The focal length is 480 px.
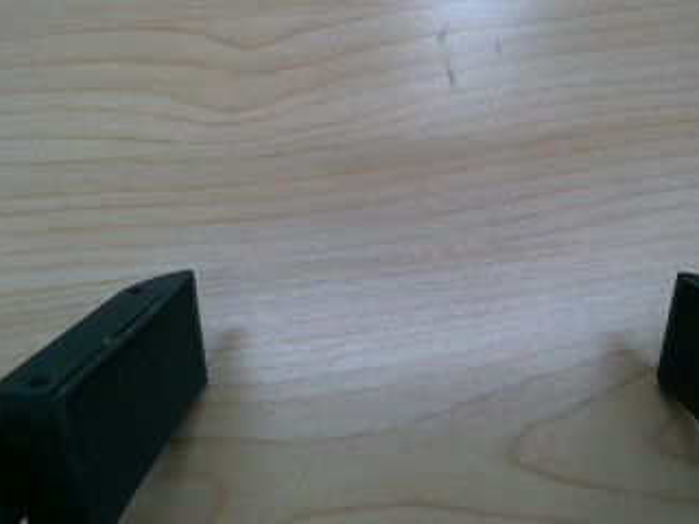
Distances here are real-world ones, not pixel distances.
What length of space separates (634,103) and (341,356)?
10.8cm

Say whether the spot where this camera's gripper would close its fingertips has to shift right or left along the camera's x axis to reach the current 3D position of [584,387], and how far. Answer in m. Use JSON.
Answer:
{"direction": "right", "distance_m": 0.030}

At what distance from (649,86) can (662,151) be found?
0.93 inches

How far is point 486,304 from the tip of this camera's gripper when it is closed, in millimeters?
14

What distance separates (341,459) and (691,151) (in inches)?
4.65

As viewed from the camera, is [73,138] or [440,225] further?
[73,138]

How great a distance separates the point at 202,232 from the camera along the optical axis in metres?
0.119

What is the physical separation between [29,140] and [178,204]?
0.049m

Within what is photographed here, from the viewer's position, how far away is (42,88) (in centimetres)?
14.5

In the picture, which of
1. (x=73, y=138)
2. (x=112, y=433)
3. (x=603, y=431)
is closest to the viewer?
(x=112, y=433)

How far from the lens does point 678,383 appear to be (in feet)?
0.278

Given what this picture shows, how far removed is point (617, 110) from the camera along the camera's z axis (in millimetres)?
127

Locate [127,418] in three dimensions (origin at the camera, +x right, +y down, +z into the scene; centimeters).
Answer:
(-3.2, 2.2, 7.1)

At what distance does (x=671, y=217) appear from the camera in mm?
111

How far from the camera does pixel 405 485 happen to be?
3.55 inches

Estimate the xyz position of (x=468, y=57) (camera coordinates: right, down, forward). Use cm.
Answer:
(3.6, -6.1, 13.9)

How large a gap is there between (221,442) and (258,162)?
0.228 feet

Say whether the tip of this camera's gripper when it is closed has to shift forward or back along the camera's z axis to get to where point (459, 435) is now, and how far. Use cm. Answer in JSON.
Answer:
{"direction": "back", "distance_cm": 1.9}

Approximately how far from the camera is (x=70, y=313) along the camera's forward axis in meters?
0.113

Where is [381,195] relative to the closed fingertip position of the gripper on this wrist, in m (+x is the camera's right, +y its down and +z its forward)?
(-0.011, -0.024, 0.008)

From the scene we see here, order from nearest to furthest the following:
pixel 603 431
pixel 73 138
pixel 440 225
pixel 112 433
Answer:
pixel 112 433 → pixel 603 431 → pixel 440 225 → pixel 73 138

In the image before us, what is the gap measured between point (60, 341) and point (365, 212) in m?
0.070

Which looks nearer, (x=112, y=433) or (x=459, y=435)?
(x=112, y=433)

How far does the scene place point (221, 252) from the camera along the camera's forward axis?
11.7cm

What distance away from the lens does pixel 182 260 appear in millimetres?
116

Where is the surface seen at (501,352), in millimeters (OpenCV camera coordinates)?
(33, 20, 100)

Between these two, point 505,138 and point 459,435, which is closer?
point 459,435
